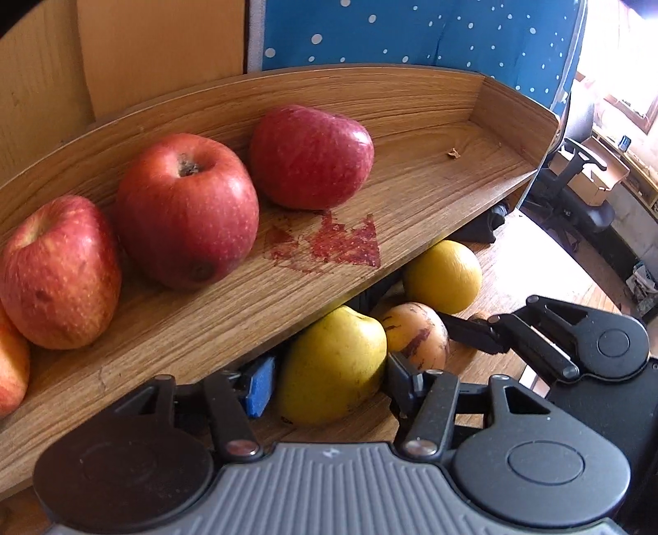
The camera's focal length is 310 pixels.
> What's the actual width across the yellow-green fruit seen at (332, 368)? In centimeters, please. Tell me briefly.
Close to 4.4 centimetres.
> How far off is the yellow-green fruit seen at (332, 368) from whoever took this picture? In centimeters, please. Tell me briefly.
Around 13.4 centimetres.
